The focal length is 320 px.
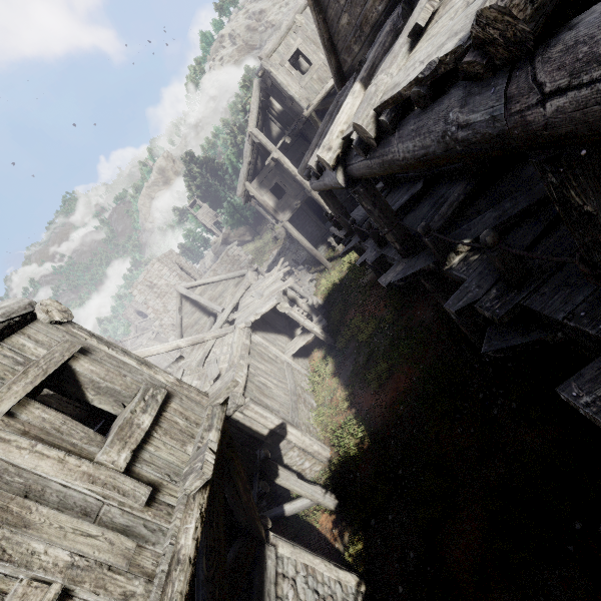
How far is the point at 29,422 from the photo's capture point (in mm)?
3109

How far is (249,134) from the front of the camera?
1738 centimetres

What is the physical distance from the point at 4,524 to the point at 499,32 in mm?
4768

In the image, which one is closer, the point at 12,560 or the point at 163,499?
the point at 12,560

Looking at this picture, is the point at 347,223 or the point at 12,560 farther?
the point at 347,223

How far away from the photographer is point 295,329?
1987 cm

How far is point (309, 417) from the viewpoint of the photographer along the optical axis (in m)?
13.1

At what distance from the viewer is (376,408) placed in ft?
33.8

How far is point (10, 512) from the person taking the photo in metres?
2.48

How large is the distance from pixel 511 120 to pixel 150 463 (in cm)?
454

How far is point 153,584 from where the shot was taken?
2703 mm

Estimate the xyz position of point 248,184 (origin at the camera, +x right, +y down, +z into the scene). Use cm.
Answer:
(-327, -733, 2041)

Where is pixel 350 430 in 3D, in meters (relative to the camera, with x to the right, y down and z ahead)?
(1.57, 4.12, 10.13)

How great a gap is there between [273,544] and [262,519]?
52 cm

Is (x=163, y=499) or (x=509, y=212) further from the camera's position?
(x=509, y=212)

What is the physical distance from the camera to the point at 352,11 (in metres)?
6.42

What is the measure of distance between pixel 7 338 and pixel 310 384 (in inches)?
509

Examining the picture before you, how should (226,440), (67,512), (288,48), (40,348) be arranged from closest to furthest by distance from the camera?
(67,512) → (40,348) → (226,440) → (288,48)

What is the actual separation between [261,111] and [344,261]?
10999 millimetres

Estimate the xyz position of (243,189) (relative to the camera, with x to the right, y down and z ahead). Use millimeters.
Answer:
(-3595, -7022, 20436)

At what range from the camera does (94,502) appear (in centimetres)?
294

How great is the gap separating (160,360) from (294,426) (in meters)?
40.1

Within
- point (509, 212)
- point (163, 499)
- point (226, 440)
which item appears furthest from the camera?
point (226, 440)
